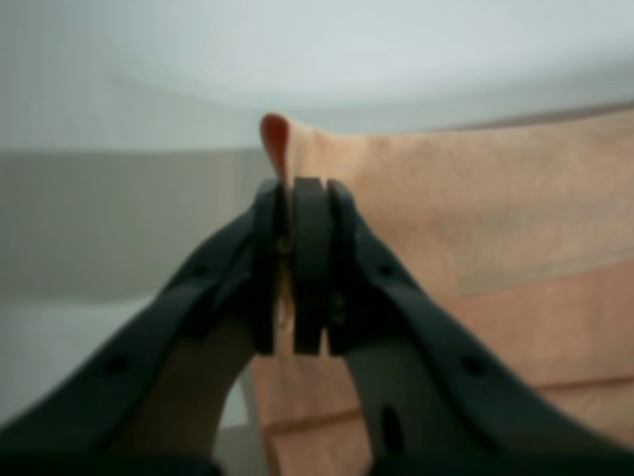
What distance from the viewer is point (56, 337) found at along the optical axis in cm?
17.8

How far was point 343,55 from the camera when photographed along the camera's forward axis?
18.6 cm

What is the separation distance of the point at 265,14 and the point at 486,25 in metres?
0.103

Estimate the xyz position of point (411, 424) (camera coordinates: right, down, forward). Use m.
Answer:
(0.016, 0.031, 0.070)

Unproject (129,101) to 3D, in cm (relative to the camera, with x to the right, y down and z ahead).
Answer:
(-8.3, -6.0, 17.7)

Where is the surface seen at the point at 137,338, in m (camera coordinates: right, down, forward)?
(-0.029, 0.016, 0.065)

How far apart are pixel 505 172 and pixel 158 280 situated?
158 mm

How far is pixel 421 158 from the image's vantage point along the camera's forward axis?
0.568 ft

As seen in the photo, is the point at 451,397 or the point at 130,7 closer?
the point at 451,397

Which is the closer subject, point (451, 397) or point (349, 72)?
point (451, 397)

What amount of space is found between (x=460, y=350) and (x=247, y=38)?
0.166 meters

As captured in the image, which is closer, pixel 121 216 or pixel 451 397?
pixel 451 397

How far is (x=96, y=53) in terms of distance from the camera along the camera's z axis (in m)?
0.174

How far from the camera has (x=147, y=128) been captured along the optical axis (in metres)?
0.178

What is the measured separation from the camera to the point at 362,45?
18.7 cm

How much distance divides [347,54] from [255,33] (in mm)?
43

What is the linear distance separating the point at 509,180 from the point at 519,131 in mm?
26

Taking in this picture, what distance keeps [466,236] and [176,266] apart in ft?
0.415

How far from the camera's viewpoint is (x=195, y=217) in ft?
0.597

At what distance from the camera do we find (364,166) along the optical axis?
16.8 cm

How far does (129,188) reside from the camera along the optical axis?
7.01 inches
